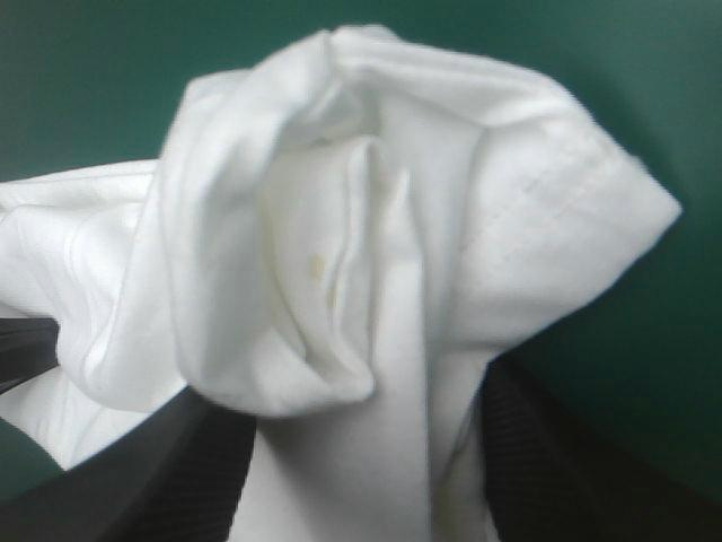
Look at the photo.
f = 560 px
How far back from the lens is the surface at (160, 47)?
16.6 cm
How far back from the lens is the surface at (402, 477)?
10.5 cm
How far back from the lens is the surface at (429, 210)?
10.0 cm
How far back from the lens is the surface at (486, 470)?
11.3 cm
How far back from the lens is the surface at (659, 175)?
9.2 cm
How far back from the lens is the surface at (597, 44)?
9.2 cm
